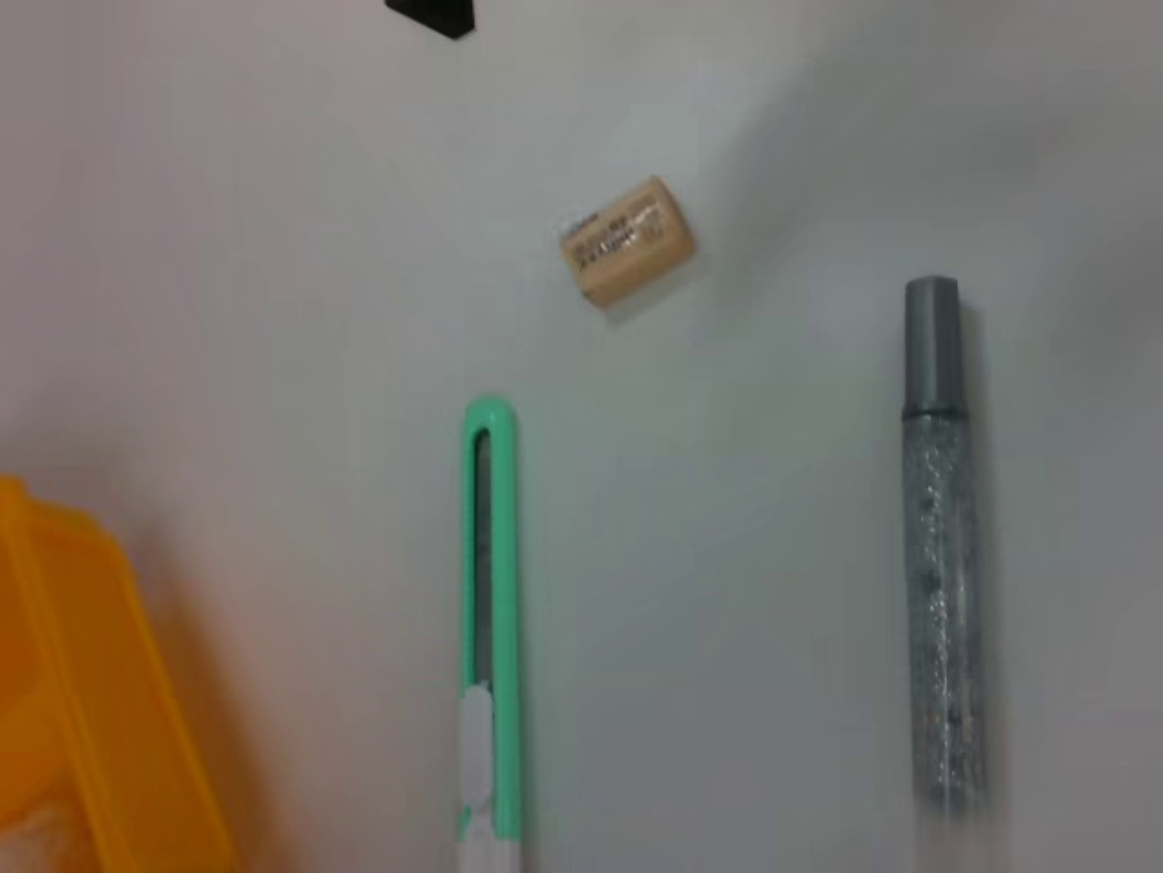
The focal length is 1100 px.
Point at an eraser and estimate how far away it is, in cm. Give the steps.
Position in the image: (626, 239)
Endpoints: (574, 278), (682, 211)
Apparent span = sqrt((682 - 574)**2 + (278 - 211)**2) = 127 px
Real span ~ 3.3 cm
Distance = focal length * real span / apparent span = 1100 * 3.3 / 127 = 28.6 cm
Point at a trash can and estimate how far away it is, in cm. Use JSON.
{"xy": [71, 712], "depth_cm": 27.3}
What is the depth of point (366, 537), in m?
0.323
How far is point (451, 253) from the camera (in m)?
0.338
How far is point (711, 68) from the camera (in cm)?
31.1
